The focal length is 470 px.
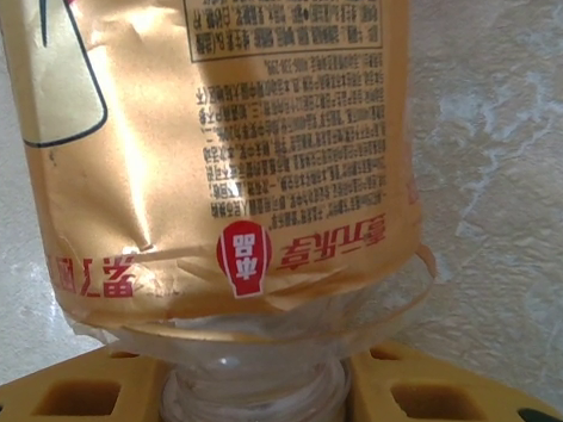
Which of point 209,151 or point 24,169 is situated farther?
point 24,169

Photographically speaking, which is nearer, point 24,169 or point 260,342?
point 260,342

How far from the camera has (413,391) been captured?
0.074 meters

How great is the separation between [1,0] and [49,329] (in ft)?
0.267

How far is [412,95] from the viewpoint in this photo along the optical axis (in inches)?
3.79

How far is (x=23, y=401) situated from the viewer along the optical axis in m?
0.064

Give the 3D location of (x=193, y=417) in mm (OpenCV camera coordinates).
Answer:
(-12, 29, 67)

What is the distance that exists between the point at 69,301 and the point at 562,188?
88 mm

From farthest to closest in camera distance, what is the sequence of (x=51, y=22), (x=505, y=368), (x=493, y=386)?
(x=505, y=368) → (x=493, y=386) → (x=51, y=22)

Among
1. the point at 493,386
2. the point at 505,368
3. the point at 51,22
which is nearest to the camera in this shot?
the point at 51,22

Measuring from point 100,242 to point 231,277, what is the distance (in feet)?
0.053

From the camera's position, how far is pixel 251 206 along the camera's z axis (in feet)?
0.170

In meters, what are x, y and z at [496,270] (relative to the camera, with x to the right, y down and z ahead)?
(0.041, 0.011, 0.093)

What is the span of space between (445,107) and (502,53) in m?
0.015

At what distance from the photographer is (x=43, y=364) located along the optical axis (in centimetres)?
10.8

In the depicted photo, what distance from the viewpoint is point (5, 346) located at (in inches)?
4.32

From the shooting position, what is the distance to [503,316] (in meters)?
0.093

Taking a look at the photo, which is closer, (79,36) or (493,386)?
(79,36)

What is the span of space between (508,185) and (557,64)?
0.083 feet

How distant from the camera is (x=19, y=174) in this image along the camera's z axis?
4.34 inches

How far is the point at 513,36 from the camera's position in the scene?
9.3 cm

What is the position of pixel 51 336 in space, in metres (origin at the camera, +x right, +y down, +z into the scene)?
(-0.053, 0.029, 0.108)

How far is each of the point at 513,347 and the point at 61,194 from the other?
84mm
